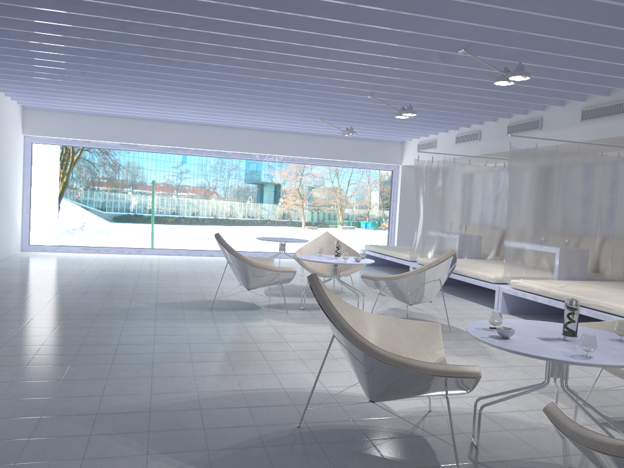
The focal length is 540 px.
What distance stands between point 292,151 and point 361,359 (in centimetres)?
841

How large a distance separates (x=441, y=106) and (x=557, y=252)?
2466 millimetres

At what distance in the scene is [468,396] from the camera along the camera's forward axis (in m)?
3.22

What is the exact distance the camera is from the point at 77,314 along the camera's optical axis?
15.8 feet

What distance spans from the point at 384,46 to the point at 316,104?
2803mm

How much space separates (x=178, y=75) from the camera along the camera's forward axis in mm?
6058

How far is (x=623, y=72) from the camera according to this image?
5.11 m

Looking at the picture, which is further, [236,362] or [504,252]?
[504,252]

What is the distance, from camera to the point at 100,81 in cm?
681

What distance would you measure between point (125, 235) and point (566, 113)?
28.4 ft

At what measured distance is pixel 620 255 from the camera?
645cm

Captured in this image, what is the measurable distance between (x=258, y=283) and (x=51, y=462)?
3.18 m

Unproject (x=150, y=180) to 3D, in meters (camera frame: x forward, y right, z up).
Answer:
(11.45, -3.41, 1.13)

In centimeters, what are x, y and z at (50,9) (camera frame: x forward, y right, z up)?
(410, -198, 170)

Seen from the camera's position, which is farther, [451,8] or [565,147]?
[565,147]

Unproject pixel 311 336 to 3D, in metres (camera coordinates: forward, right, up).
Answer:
(4.49, 0.00, -0.85)

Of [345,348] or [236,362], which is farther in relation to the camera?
[236,362]

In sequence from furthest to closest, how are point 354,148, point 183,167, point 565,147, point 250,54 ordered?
point 183,167 > point 354,148 > point 565,147 > point 250,54

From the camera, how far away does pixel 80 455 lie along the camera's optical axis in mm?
2233

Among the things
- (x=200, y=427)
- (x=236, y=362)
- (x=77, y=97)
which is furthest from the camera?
(x=77, y=97)

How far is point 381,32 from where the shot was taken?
4444mm

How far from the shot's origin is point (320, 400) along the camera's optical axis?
9.89 feet

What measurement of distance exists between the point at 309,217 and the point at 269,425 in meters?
9.88
